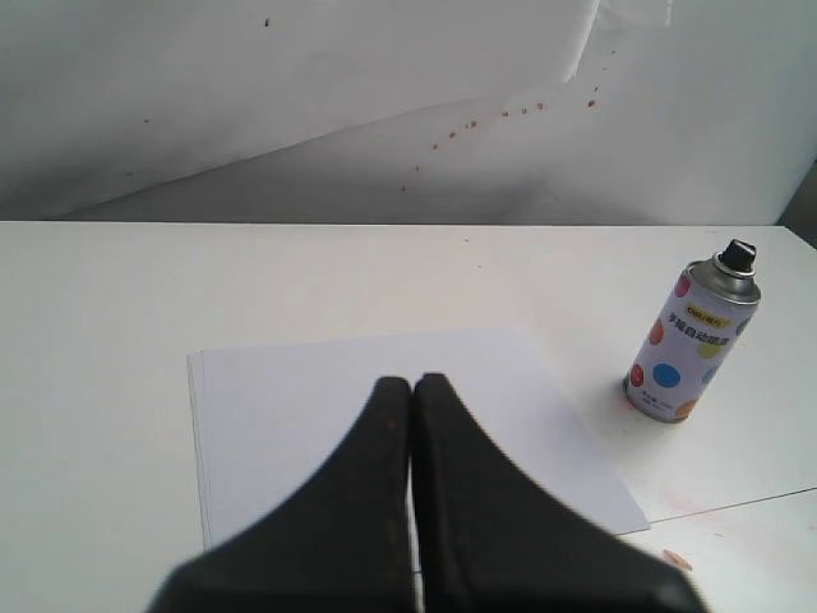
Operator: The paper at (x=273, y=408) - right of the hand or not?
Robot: No
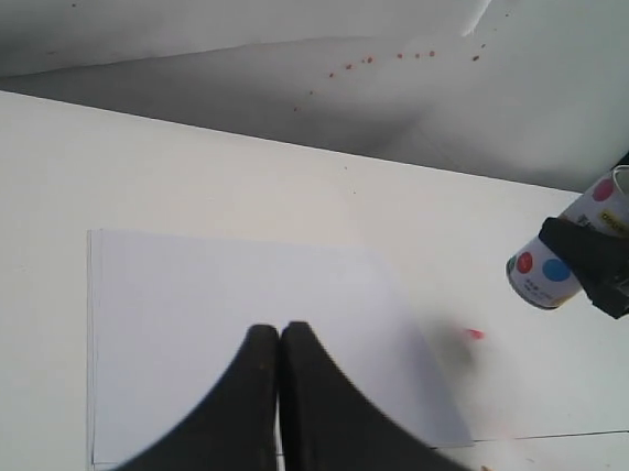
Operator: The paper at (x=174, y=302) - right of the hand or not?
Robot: No
